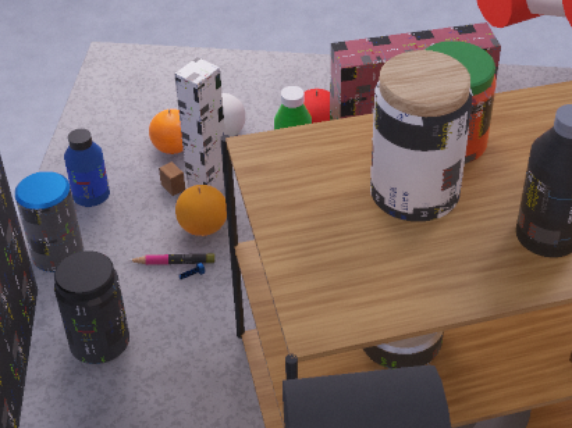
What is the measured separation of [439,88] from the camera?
34.45 inches

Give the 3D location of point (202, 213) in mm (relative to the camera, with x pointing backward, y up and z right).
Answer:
(-1352, 1, -107)

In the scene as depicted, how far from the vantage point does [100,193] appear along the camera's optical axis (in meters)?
1.43

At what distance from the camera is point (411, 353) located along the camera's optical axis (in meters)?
1.01

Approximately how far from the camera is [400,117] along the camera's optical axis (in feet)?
2.88

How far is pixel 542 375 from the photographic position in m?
1.02

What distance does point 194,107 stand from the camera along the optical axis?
4.368 feet

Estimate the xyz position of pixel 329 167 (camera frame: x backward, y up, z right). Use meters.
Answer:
(-1.017, 0.046, 0.042)

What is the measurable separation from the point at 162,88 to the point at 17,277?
59.8cm

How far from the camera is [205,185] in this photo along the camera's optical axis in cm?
138.0

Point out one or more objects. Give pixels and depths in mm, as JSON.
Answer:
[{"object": "bottle", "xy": [85, 170], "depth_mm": 1392}, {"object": "box", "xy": [201, 122], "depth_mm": 1342}, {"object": "jar", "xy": [419, 135], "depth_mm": 880}]

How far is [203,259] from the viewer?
135.3 centimetres
